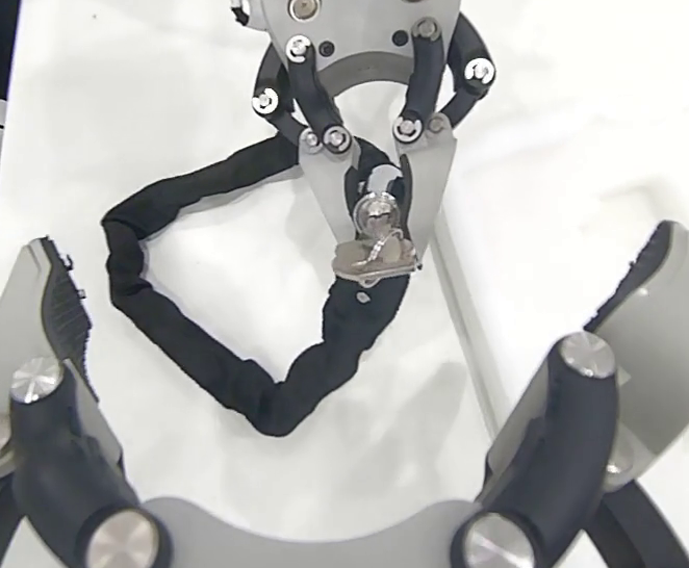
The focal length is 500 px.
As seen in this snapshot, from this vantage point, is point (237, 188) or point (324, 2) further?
point (237, 188)

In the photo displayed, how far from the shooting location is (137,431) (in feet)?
1.011

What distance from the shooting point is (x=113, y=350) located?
1.042ft

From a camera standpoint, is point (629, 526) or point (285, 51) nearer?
point (629, 526)

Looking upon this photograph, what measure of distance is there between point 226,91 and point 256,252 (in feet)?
0.405

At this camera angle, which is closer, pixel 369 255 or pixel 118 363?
pixel 369 255

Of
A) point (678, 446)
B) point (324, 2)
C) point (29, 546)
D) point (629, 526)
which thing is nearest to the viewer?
point (629, 526)

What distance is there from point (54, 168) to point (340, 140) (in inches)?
10.68

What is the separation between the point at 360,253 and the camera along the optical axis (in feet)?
0.582

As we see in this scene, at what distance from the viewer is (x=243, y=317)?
0.313 m

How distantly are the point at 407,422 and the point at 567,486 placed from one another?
0.231 m

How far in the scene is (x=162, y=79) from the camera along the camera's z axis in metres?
0.348

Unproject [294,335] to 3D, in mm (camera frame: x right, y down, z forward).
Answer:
(-34, 31, 308)

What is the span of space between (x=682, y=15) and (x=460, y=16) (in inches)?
10.32

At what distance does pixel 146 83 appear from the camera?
34.9cm

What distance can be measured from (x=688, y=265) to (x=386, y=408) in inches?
9.03

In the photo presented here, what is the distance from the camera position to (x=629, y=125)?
0.904 feet

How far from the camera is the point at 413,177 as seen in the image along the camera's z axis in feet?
0.563

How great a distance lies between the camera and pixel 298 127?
185mm

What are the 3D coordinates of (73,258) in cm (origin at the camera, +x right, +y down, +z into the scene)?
(-18.7, -1.6, 33.0)

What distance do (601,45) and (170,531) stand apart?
37.5 centimetres

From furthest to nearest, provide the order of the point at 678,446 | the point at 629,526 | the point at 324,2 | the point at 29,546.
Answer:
the point at 29,546 → the point at 678,446 → the point at 324,2 → the point at 629,526

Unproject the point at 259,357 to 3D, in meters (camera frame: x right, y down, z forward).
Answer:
(-0.054, 0.044, 0.308)
